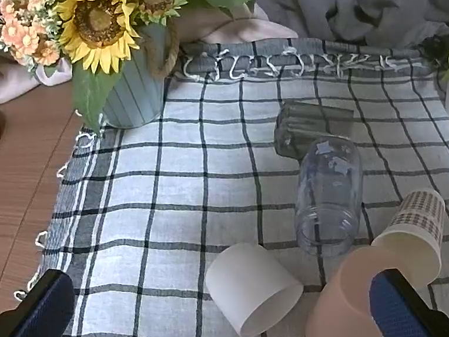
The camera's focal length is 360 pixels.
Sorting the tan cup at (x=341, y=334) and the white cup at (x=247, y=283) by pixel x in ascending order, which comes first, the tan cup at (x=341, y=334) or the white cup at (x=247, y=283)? the white cup
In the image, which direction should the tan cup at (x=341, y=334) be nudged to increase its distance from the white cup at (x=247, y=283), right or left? right
